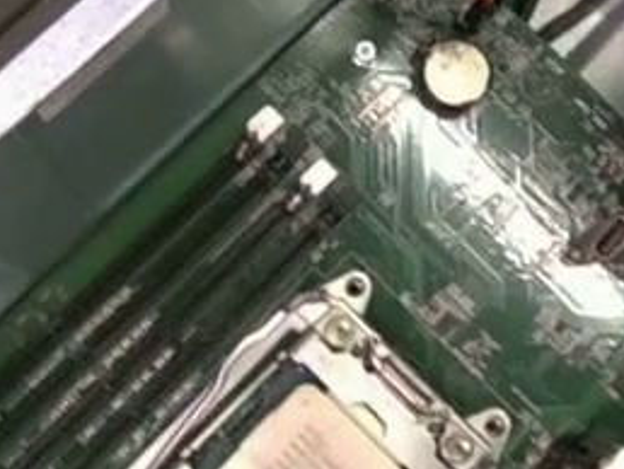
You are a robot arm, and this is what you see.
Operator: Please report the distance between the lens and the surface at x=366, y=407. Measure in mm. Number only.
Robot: 267
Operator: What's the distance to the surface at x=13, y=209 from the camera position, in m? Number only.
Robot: 0.208
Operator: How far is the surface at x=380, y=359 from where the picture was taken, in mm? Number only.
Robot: 271
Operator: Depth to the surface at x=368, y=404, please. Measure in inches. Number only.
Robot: 10.5
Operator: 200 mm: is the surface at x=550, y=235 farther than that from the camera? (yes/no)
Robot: yes
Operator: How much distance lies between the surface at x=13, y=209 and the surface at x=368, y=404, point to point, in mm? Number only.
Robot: 113
